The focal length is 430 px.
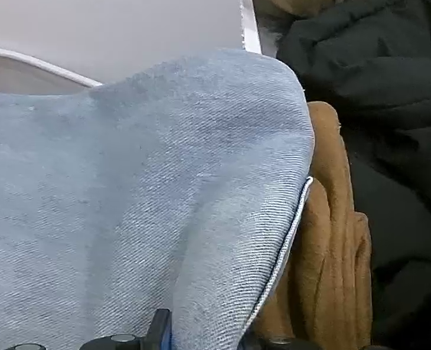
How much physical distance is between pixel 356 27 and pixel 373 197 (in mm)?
123

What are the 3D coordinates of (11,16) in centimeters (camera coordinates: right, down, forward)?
(-15.0, -12.1, 28.4)

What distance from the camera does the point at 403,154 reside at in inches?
10.23

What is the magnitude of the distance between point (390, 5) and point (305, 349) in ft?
1.036

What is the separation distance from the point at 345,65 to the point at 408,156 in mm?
70

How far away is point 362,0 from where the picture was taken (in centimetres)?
31.6

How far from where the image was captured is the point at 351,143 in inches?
10.92

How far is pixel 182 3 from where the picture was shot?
0.957ft

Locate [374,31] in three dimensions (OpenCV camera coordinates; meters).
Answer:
(0.115, -0.105, 0.290)

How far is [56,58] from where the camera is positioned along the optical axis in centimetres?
31.4

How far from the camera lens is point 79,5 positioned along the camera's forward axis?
0.285 m

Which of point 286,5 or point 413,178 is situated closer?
point 413,178

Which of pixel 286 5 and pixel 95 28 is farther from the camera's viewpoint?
pixel 286 5

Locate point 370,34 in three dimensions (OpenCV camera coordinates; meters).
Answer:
(0.110, -0.102, 0.286)

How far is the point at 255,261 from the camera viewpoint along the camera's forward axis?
11.6 cm

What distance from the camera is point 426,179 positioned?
0.259 m

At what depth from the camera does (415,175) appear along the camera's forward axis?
0.261 meters

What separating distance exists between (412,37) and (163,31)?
0.189 m

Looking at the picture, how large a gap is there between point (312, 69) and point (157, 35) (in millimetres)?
118

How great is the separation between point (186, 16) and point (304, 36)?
8.6 cm
